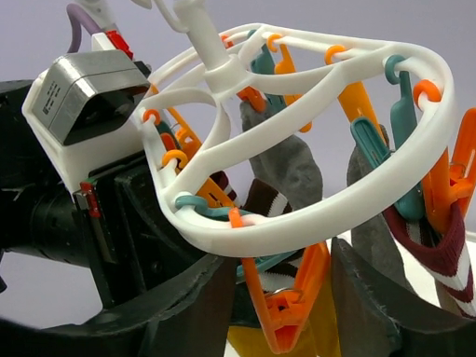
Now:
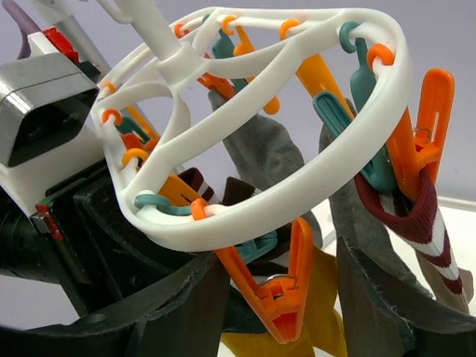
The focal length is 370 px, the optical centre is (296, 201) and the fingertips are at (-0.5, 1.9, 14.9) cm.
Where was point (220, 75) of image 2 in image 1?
[260, 89]
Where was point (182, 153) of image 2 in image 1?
[221, 161]
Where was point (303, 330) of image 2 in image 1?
[300, 340]
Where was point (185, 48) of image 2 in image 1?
[233, 61]
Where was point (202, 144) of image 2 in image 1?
[241, 155]
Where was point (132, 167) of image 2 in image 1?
[172, 167]
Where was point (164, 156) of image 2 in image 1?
[205, 161]
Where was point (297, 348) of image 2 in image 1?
[298, 353]
